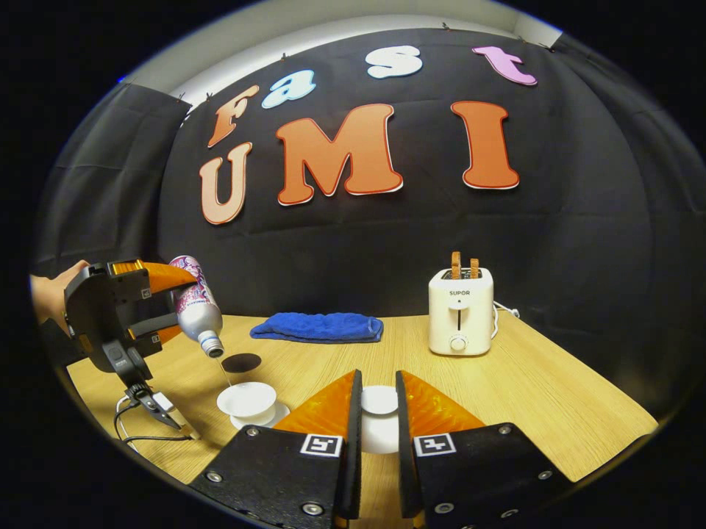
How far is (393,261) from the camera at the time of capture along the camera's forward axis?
0.604 metres

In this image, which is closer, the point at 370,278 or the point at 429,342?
the point at 429,342

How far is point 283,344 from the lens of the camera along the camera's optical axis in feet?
1.744

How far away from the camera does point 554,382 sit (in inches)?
7.85

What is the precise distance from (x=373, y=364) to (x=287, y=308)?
40.5 centimetres

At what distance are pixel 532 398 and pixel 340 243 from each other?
22.91 inches

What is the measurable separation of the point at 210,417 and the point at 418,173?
0.707 metres

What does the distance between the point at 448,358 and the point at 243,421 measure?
0.351 metres

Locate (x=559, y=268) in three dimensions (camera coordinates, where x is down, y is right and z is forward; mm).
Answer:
(7, 523, 428)

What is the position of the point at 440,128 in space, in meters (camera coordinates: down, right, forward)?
(-0.397, 0.209, 0.472)

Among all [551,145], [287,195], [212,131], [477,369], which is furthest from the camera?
[212,131]

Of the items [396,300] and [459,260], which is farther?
[396,300]

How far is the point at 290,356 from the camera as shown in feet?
1.523

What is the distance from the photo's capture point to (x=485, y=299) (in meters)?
0.331

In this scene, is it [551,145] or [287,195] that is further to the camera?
[287,195]

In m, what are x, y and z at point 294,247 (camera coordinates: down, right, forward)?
(-0.056, -0.173, 0.677)

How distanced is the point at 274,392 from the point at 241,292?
0.613m

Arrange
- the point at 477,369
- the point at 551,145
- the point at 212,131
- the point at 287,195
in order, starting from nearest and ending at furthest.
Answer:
the point at 477,369 → the point at 551,145 → the point at 287,195 → the point at 212,131

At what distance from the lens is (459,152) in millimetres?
471

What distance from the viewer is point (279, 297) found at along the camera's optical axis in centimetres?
72.1

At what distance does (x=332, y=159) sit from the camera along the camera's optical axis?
591 millimetres

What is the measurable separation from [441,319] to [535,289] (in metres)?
0.338

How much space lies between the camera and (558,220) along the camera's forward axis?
404mm
